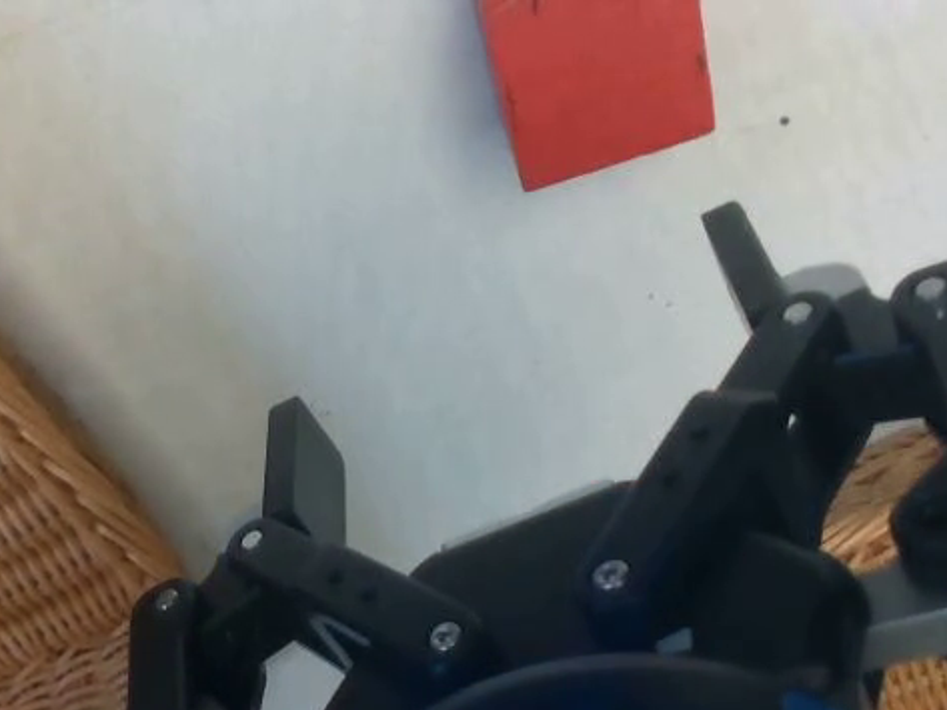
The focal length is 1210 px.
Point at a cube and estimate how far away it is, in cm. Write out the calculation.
Location: (597, 79)
Edges: (499, 97), (705, 49)
Size in pixels = √((705 - 499)² + (97 - 49)²) = 212 px
True size ≈ 5.0 cm
Distance = focal length × true size / size in pixels = 1210 × 5.0 / 212 = 28.5 cm
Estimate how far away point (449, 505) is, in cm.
43.6
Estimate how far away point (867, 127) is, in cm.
35.8
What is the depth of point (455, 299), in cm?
38.8
